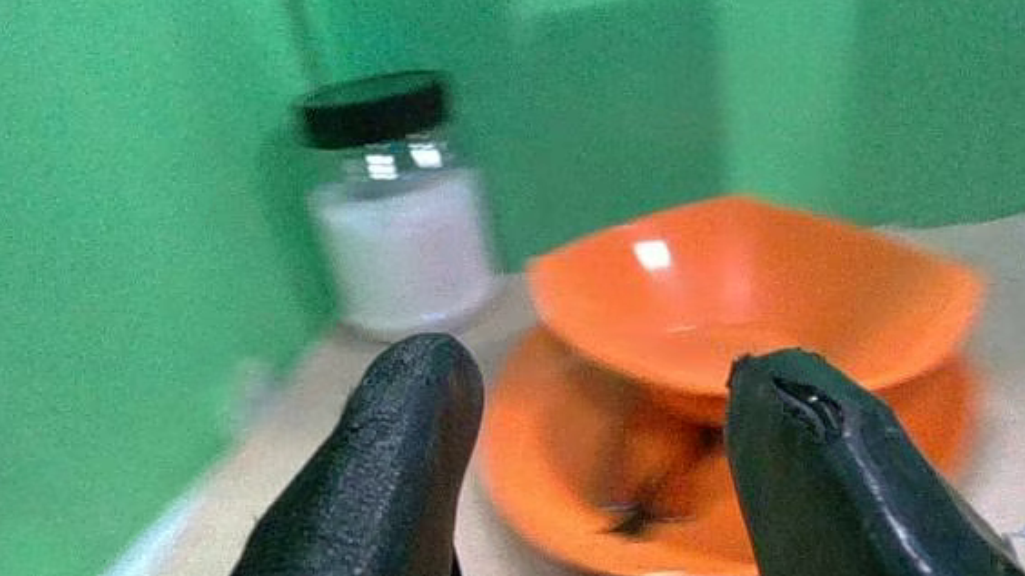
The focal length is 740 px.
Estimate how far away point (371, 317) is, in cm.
48.1
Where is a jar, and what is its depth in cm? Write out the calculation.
Pixel: (400, 213)
Opposite edges: (317, 223), (479, 189)
Span in the image = sqrt((479 - 317)^2 + (223 - 189)^2) = 166 px
Physical span ≈ 10.4 cm
Distance = focal length * physical span / span in the image = 740 * 10.4 / 166 = 46.4 cm
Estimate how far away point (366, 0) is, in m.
0.491
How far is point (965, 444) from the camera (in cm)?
30.1
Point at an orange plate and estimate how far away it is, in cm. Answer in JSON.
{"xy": [684, 289], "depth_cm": 41.5}
